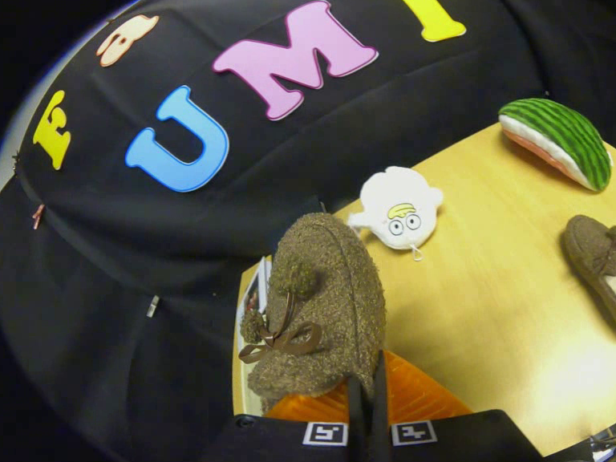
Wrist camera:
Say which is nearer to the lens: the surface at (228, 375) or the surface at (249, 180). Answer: The nearer one is the surface at (249, 180).
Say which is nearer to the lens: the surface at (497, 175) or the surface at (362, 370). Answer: The nearer one is the surface at (362, 370).
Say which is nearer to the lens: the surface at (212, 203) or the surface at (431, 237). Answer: The nearer one is the surface at (431, 237).
